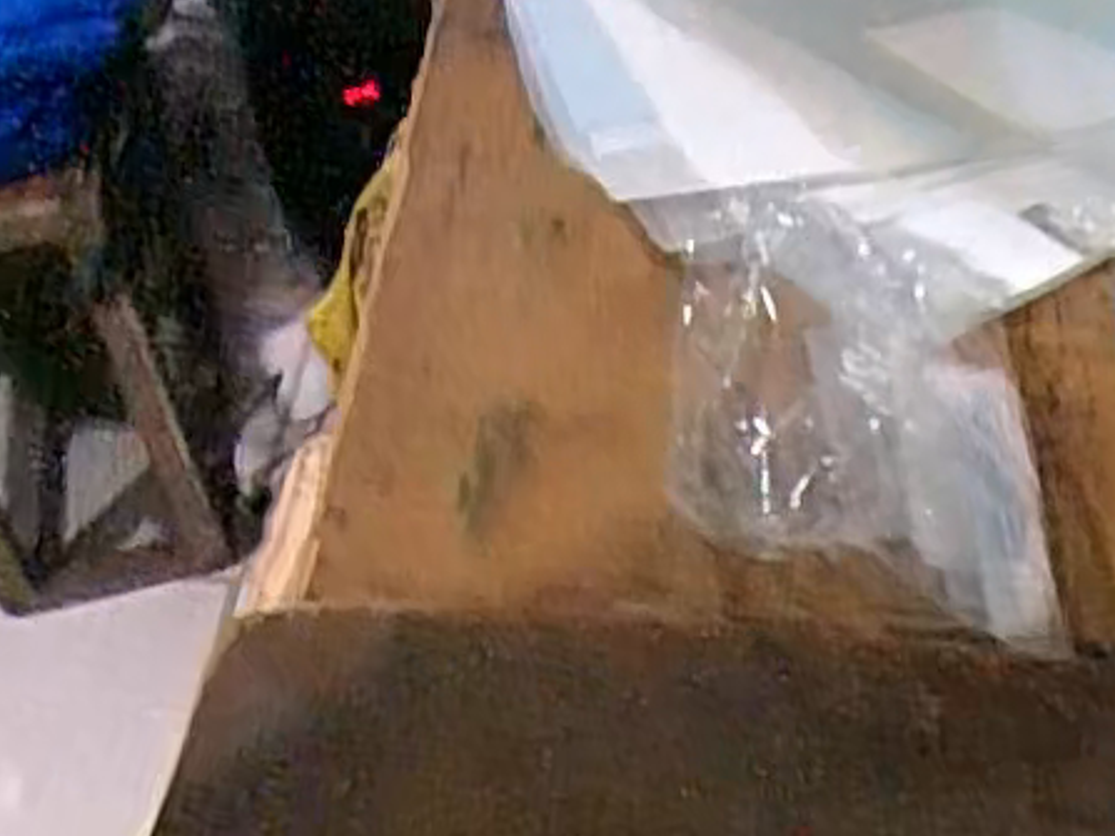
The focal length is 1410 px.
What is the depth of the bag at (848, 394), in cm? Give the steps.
Edges: (641, 208), (1051, 648)
Actual size ≈ 31.8 cm
Size in pixels = √((1051 − 641)² + (648 − 208)²) = 601 px
Depth = focal length × actual size / size in pixels = 1410 × 31.8 / 601 = 74.6 cm
